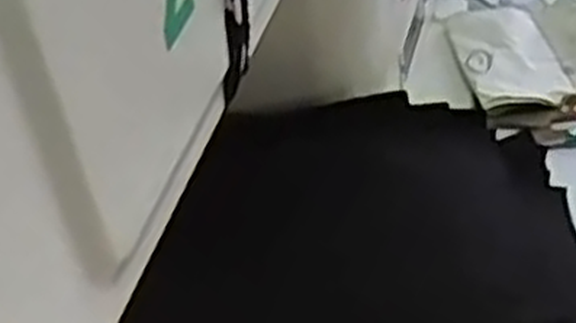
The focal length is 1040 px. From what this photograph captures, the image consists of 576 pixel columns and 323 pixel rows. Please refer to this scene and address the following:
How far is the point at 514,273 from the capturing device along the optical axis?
322 millimetres

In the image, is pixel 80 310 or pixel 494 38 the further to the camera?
pixel 494 38

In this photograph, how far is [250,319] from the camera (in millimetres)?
320

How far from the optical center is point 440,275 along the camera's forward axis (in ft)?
1.049

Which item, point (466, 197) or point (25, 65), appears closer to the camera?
point (25, 65)

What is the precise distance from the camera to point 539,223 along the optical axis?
0.336m

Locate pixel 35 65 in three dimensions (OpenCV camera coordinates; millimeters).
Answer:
(-35, -13, 144)

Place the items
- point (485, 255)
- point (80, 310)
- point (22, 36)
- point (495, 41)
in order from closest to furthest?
point (22, 36)
point (80, 310)
point (485, 255)
point (495, 41)

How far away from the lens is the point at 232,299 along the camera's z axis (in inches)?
12.70

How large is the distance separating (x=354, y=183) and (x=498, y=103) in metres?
0.118

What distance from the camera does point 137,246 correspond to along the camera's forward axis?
178 millimetres

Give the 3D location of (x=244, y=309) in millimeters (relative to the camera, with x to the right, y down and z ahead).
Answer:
(-13, 46, 321)

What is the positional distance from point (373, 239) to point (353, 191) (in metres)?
0.017

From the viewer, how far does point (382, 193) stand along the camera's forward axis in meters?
0.327

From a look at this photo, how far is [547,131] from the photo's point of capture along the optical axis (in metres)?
0.417

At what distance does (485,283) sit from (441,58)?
0.554 feet

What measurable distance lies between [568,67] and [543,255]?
0.468ft

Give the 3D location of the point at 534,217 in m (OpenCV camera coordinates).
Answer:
(0.080, 0.018, 0.337)

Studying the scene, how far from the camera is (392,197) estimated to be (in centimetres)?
32.7

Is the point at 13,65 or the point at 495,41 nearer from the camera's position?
the point at 13,65

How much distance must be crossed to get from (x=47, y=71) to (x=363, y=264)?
0.191 meters

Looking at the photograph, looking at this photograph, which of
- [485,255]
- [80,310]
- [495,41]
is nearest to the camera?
[80,310]
